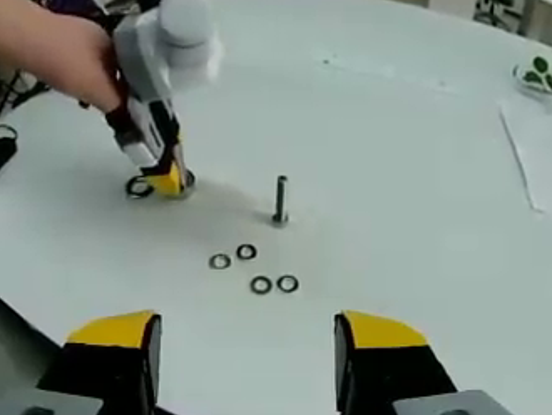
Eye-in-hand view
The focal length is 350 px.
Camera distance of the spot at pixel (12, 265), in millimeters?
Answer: 298 millimeters
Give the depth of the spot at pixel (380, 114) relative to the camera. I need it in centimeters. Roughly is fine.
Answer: 50 centimeters
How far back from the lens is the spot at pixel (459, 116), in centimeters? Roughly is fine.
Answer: 51 centimeters
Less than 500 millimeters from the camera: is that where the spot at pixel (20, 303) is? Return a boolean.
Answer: True
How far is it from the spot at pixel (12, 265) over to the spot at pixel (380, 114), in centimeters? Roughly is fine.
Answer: 52 centimeters
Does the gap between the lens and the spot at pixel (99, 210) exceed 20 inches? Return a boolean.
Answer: False
